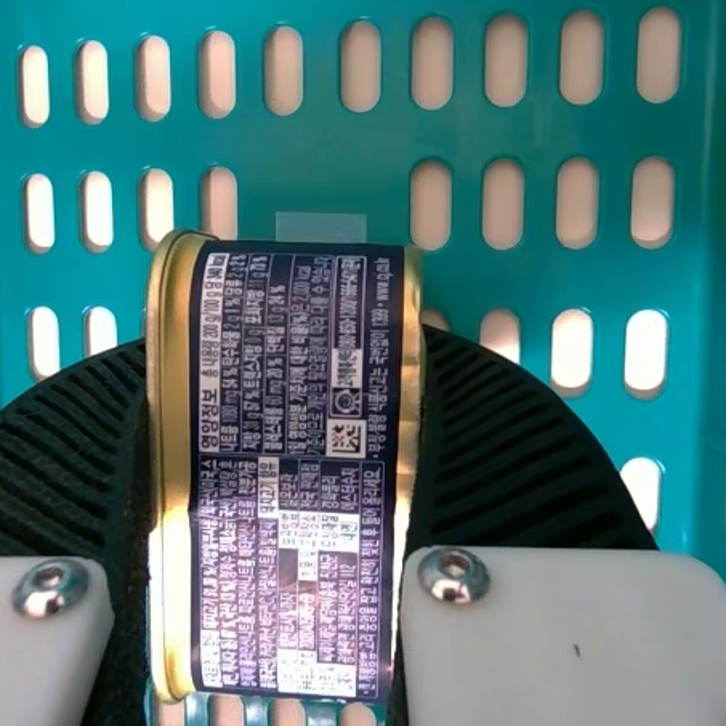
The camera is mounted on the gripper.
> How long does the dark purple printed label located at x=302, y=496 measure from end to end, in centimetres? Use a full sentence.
Tip to tip, the dark purple printed label located at x=302, y=496 measures about 8.5 cm.
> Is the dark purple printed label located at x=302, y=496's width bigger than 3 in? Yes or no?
no
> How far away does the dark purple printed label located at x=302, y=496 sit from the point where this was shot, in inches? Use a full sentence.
The depth of the dark purple printed label located at x=302, y=496 is 4.4 in.
